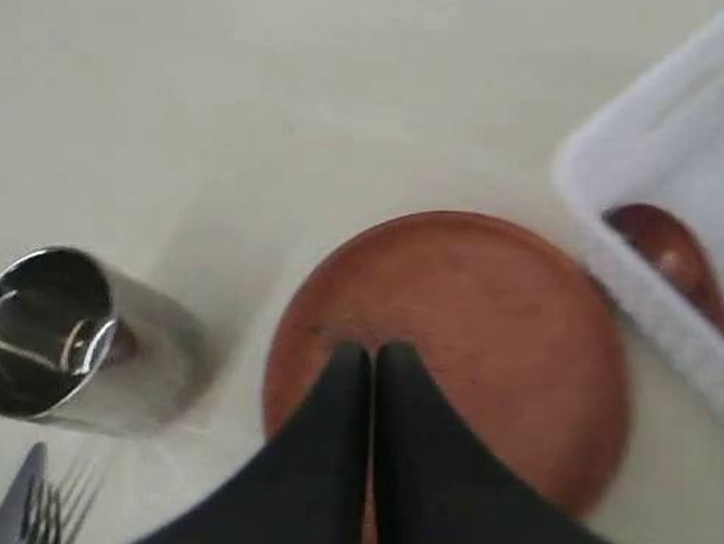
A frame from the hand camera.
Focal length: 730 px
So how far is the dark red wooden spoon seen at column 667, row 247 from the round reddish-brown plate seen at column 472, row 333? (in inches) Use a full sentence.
From the dark red wooden spoon seen at column 667, row 247 to the round reddish-brown plate seen at column 472, row 333 it is 3.4in.

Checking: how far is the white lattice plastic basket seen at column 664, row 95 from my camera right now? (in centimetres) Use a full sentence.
Seen from the camera, the white lattice plastic basket seen at column 664, row 95 lies at a depth of 27.9cm.

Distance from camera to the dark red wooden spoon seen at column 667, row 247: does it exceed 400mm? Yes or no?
no

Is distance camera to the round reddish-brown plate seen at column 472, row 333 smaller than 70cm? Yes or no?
yes

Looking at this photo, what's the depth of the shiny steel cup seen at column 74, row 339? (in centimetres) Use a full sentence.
The depth of the shiny steel cup seen at column 74, row 339 is 33.5cm.

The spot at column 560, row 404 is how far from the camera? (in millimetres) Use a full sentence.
The spot at column 560, row 404 has a depth from the camera of 298mm.

